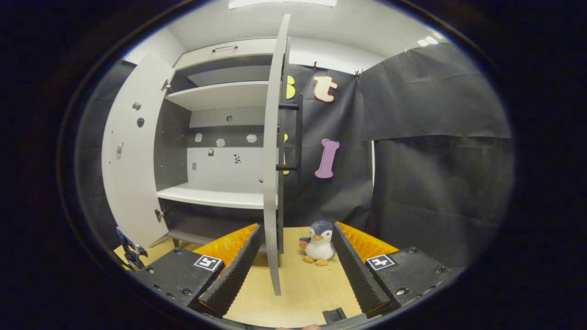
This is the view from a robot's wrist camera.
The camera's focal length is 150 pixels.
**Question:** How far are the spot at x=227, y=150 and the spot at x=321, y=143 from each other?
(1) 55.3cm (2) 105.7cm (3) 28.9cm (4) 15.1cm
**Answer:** 1

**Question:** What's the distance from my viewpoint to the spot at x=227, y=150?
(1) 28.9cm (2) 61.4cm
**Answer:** 2

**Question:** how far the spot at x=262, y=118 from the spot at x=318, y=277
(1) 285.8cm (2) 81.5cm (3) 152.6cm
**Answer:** 2

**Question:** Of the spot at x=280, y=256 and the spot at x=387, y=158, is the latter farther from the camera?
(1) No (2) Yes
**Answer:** 2

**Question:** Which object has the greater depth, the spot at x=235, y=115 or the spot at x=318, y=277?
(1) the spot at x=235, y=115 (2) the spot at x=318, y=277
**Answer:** 1

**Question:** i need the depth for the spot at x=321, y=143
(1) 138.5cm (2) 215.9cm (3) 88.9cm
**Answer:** 3

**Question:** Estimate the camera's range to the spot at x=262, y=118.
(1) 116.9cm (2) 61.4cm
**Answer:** 2

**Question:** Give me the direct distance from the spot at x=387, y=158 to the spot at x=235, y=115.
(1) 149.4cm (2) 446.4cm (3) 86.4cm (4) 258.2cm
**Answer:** 3

